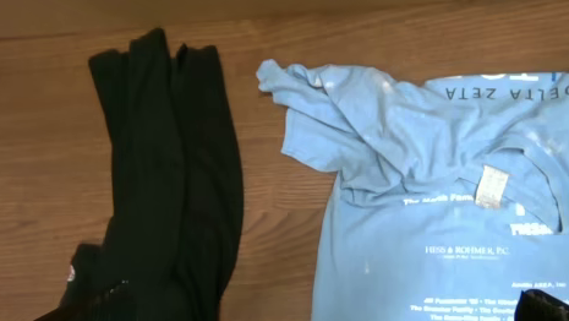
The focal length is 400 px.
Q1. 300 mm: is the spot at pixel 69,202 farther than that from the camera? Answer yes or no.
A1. Yes

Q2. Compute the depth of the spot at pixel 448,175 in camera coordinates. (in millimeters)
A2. Somewhere near 439 mm.

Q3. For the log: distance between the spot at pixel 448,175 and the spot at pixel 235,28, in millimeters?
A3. The distance is about 330 mm.

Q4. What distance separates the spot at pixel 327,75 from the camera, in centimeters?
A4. Looks like 47.7 cm.

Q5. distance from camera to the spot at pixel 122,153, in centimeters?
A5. Maybe 51.2 cm.

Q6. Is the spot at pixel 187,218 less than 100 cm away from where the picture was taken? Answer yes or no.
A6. Yes

